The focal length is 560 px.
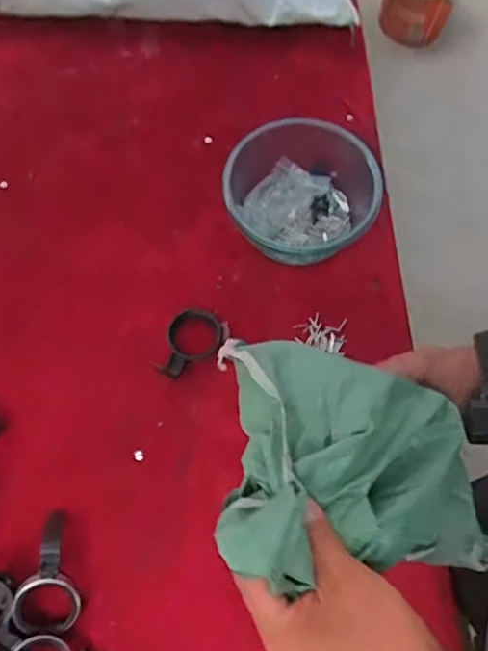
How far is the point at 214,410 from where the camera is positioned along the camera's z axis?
733 millimetres

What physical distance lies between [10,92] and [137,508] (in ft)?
2.133

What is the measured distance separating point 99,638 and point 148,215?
0.558m

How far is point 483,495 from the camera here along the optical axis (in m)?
0.646

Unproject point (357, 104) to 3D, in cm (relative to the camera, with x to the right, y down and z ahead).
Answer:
(17.7, -34.2, 88.2)

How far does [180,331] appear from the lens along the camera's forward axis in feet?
2.463

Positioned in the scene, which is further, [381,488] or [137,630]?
[137,630]

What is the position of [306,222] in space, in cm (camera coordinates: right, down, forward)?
(8.9, -14.5, 80.1)

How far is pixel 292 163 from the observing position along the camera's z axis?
79.6 cm

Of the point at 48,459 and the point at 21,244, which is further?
the point at 21,244

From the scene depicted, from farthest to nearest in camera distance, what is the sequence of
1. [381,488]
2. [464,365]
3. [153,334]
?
[153,334] → [464,365] → [381,488]

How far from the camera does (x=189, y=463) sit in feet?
2.365

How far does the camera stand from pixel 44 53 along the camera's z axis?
87.2cm

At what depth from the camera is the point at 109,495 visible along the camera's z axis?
702mm

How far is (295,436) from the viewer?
397mm

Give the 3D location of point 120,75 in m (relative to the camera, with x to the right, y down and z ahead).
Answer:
(-0.186, -0.377, 0.871)

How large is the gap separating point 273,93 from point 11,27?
41.6cm

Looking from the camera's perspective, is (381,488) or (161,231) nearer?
(381,488)

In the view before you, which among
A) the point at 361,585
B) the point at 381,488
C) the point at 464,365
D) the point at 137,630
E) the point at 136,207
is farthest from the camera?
the point at 136,207

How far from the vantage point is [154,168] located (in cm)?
85.5

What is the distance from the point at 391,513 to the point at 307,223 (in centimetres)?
51.0

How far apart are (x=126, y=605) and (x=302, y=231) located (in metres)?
0.531

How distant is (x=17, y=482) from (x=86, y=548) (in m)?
0.117
